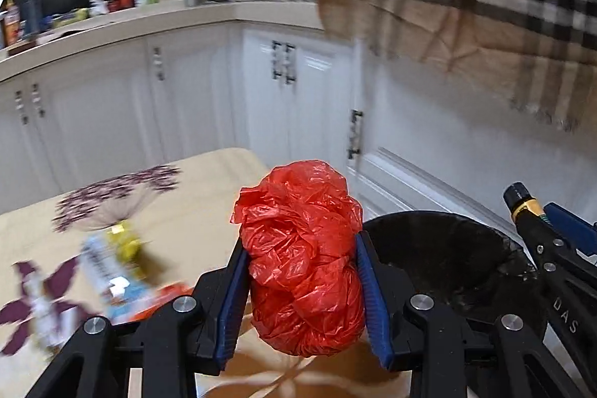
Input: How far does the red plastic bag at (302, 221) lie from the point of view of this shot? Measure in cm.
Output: It's roughly 11.2 centimeters from the lens.
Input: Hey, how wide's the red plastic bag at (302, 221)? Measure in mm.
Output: My estimate is 39 millimeters.
